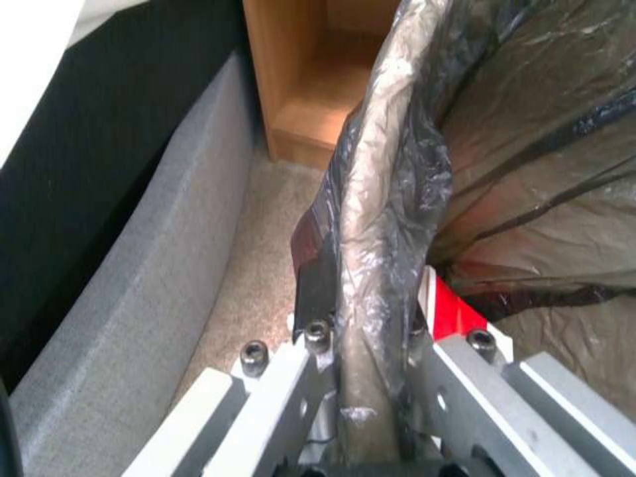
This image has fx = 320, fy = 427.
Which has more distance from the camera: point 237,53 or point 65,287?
Point 237,53.
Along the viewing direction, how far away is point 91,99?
~307 mm.
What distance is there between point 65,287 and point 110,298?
~41 mm.
